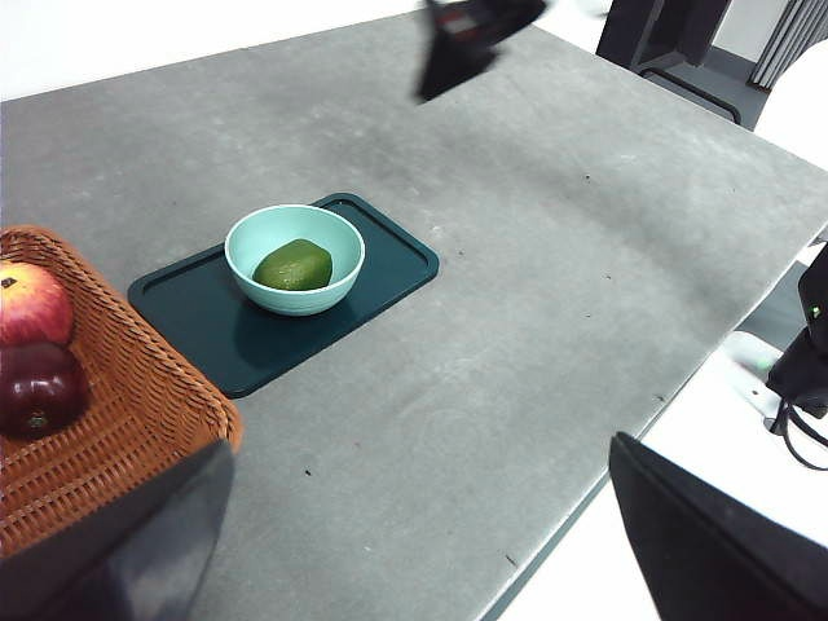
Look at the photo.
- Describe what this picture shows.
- A grey tabletop holds a light teal bowl with a green avocado-like item in it on a dark teal tray, beside a brown woven basket containing a red-and-yellow fruit and a dark purplish-red one, with dark gripper fingers at the bottom of the view.
- In the photo, does the bowl at (295, 300) appear to the left of the hand?
- Yes.
- how far in front of the tool tip is the bowl at (295, 300), along the approach
Answer in millimetres. Use a full sentence.
- The along-axis distance from the fingertips to the bowl at (295, 300) works out to 361 millimetres.
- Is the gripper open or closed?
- Wide open
